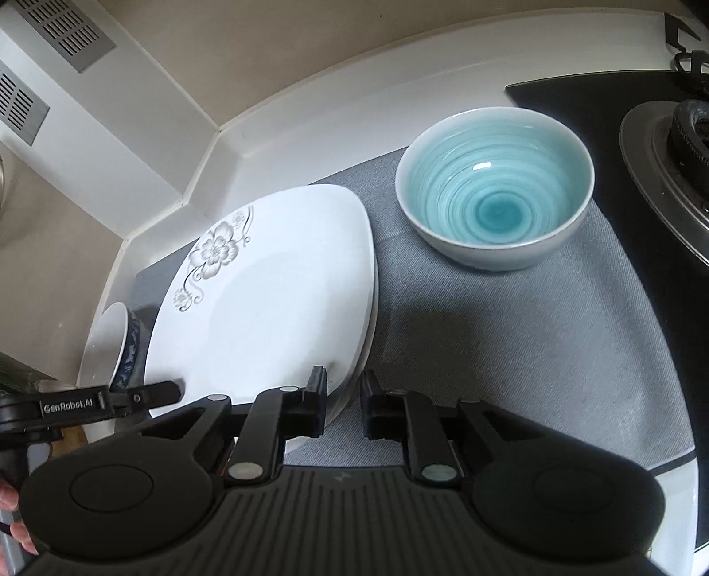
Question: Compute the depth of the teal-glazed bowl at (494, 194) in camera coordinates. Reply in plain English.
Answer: 0.20 m from the camera.

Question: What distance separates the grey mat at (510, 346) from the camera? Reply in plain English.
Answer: Its depth is about 0.16 m.

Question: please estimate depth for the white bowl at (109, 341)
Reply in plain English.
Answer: 0.27 m, roughly.

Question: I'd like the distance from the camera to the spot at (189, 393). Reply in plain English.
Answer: Close to 0.23 m.

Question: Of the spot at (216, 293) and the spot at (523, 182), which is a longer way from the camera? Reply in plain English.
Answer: It's the spot at (216, 293).

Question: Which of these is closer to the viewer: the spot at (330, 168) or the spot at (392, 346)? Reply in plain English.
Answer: the spot at (392, 346)

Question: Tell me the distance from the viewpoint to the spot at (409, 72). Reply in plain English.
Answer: I'd estimate 0.32 m.

